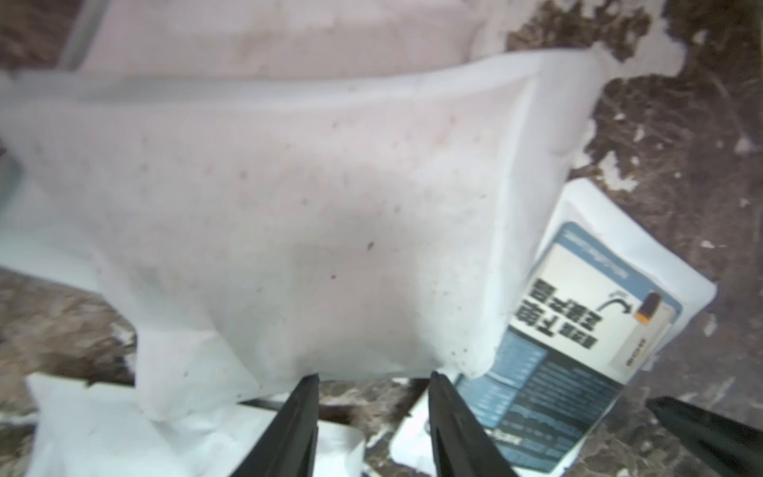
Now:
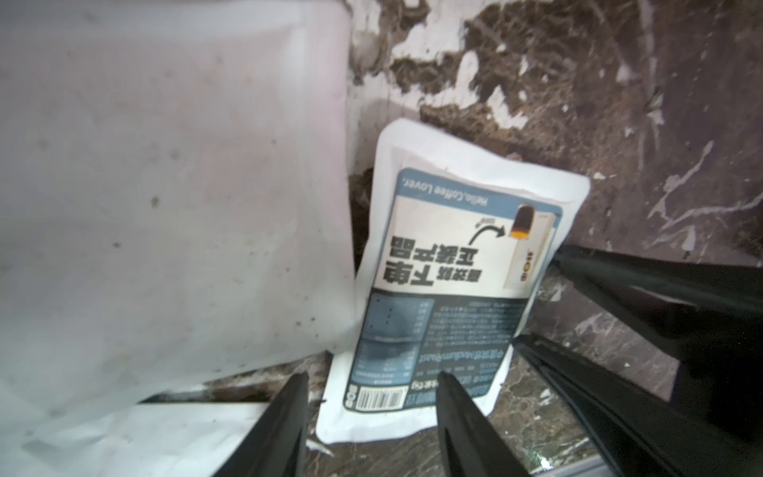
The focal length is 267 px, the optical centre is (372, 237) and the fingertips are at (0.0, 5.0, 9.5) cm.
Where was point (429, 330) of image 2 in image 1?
[530, 381]
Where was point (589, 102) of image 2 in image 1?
[703, 171]
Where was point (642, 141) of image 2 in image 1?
[759, 213]
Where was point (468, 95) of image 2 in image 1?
[582, 157]
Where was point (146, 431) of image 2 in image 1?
[248, 433]
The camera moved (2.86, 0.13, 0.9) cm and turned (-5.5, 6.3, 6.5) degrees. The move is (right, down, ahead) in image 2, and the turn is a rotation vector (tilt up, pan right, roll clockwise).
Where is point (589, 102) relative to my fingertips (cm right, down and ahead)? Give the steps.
Match in image 1: (703, 171)
Lens distortion: small
With the camera's turn undone = (703, 171) rotated by (5.5, -6.3, -6.5) degrees = (637, 120)
Disparity in x = 637 - 589 = 48 px
Pixels from centre = 637 - 372 = 265 px
Depth = (focal length * move right - pixels from centre * move ahead) / disparity = (267 * 2.86 - 265 * 0.9) / 48 = (763.62 - 238.5) / 48 = 525.12 / 48 = 10.9 cm
Right of the camera ≈ 8.8 cm
Down from the camera ≈ -5.2 cm
Offset = (right, down, depth) - fingertips = (8.8, -5.2, 10.9) - (0.0, 5.0, 9.5) = (8.8, -10.2, 1.4) cm
Would the fingertips close on that exact spot? no
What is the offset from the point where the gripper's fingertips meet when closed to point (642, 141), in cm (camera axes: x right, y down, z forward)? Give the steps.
Match in image 1: (759, 213)
Lens distortion: small
With the camera's turn undone = (759, 213) rotated by (5.5, -6.3, -6.5) degrees = (681, 155)
Disparity in x = 681 - 642 = 39 px
Pixels from centre = 681 - 372 = 309 px
Depth = (focal length * move right - pixels from centre * move ahead) / disparity = (267 * 2.86 - 309 * 0.9) / 39 = (763.62 - 278.1) / 39 = 485.52 / 39 = 12.4 cm
Right of the camera ≈ 12.6 cm
Down from the camera ≈ -4.2 cm
Offset = (right, down, depth) - fingertips = (12.6, -4.2, 12.4) - (0.0, 5.0, 9.5) = (12.6, -9.2, 2.9) cm
Would the fingertips close on that exact spot? no
